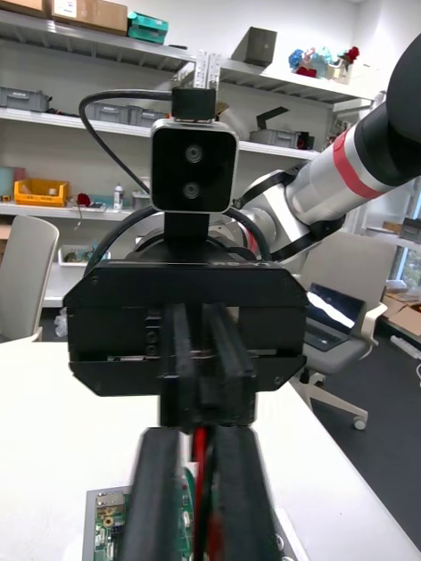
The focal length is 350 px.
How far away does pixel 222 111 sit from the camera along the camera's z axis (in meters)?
2.663

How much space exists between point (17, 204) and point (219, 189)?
2662 millimetres

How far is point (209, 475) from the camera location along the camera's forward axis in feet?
0.317

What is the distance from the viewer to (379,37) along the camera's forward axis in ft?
9.082

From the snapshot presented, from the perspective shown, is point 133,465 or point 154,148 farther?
point 133,465

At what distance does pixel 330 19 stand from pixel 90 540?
3714mm

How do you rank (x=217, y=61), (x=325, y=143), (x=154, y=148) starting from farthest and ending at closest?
(x=325, y=143)
(x=217, y=61)
(x=154, y=148)

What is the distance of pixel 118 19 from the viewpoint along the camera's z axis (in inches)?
76.22

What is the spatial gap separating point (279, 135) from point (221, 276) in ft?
9.121

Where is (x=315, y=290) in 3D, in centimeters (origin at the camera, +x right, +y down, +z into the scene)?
(57.6, 5.4, 193.1)

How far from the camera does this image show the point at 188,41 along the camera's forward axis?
258.0cm

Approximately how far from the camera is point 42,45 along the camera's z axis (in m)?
2.378

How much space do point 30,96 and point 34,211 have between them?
2.365 ft

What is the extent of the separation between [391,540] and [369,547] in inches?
1.55

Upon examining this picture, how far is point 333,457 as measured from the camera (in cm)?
65.6

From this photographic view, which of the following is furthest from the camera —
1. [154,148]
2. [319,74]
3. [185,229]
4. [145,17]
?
[319,74]

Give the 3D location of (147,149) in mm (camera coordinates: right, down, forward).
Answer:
(-514, -1073, 2843)

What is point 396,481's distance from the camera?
1536 mm

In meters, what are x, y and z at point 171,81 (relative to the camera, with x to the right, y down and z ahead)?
(-0.310, -1.590, 2.762)

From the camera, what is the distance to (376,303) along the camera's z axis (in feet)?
5.593

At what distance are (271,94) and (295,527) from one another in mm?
3188

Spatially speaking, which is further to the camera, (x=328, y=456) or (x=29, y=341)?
(x=29, y=341)

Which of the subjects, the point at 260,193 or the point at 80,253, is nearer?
the point at 260,193
